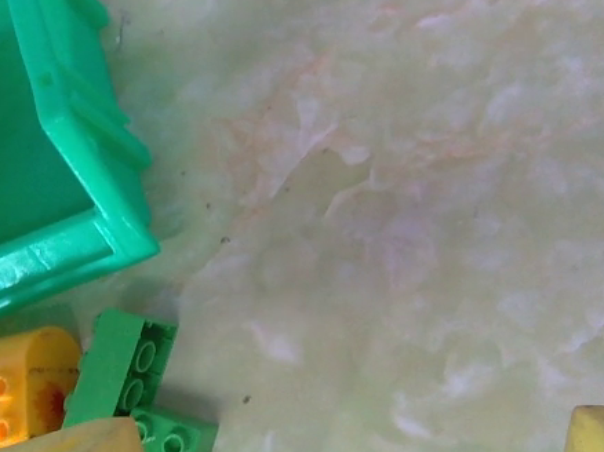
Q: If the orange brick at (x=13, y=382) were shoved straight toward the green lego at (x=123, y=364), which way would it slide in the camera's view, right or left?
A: right
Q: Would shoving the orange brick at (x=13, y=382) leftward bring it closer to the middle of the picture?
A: no
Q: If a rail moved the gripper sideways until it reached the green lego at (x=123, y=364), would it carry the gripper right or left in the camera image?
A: left
